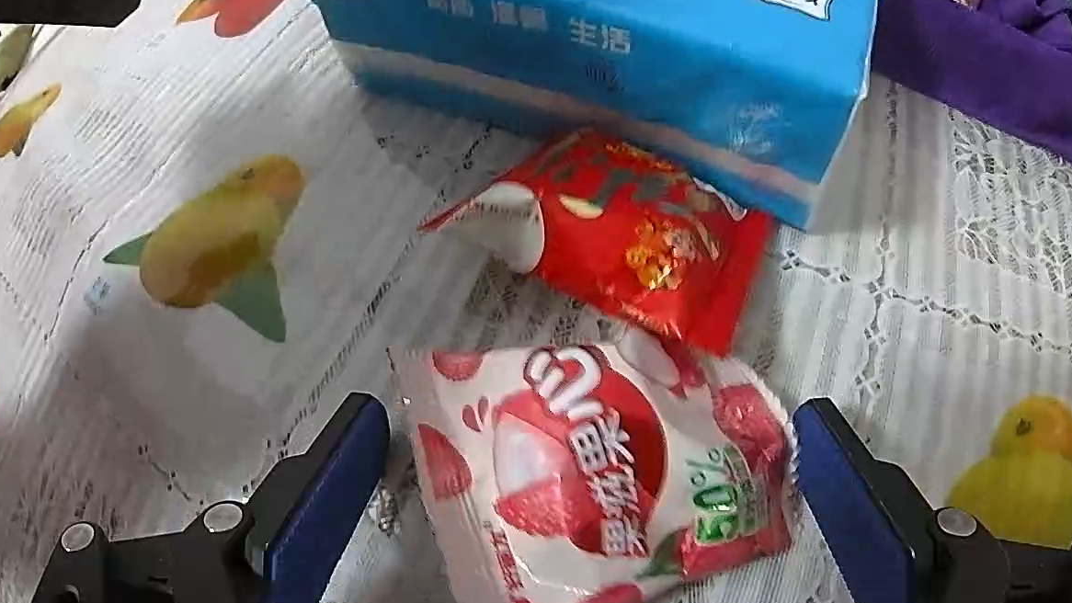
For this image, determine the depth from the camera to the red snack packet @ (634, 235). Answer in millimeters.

Looks like 113 millimeters.

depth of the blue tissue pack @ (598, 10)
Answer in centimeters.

11.2 centimeters or so.

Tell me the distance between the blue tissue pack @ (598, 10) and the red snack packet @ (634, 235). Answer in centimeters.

About 4.8 centimeters.

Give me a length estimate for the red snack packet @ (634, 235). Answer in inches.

My estimate is 2.4 inches.

